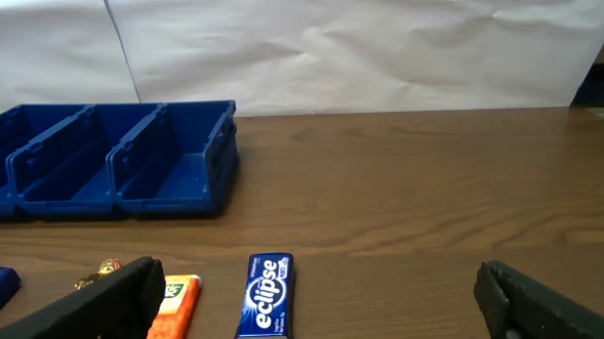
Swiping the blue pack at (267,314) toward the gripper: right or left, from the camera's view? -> right
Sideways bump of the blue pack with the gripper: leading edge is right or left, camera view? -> left
